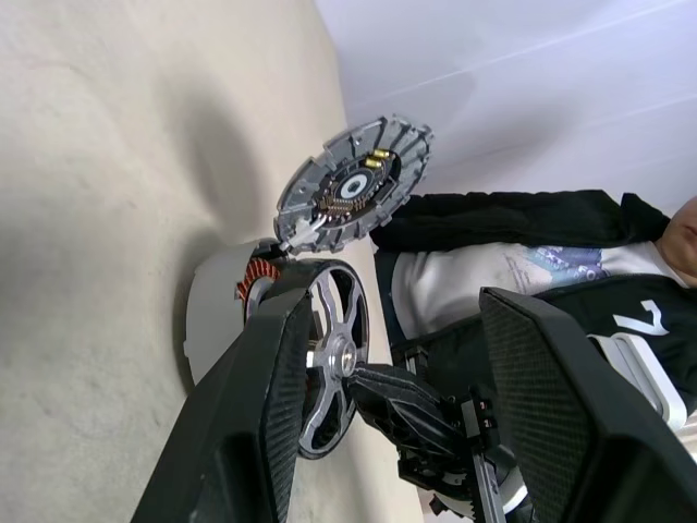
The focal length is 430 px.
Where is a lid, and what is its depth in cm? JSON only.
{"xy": [346, 191], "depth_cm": 21.0}
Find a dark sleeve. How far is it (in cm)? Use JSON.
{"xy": [579, 218], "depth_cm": 88.3}
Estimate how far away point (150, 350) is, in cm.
15.0
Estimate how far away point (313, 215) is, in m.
0.21
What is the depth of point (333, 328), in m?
0.20
